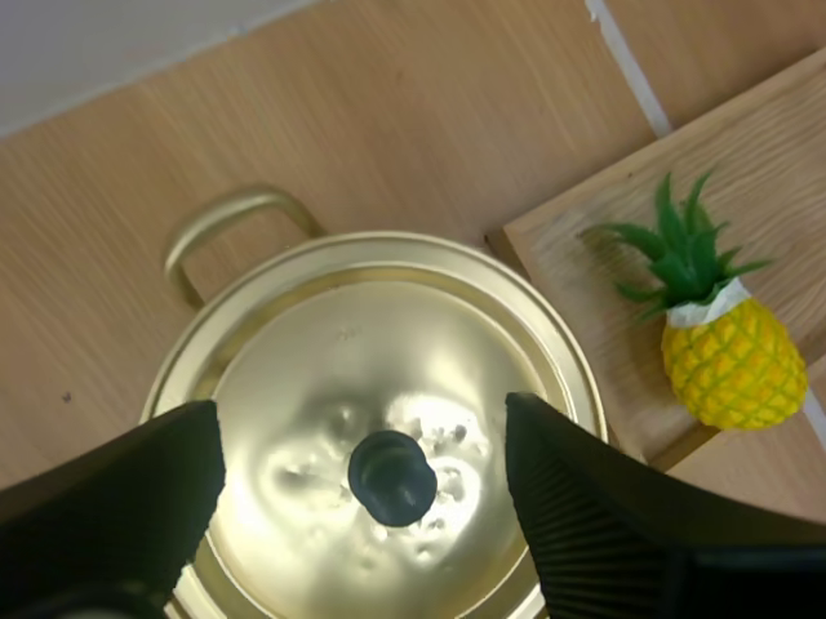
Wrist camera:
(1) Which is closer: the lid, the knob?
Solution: The knob.
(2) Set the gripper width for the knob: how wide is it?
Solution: 0.031m.
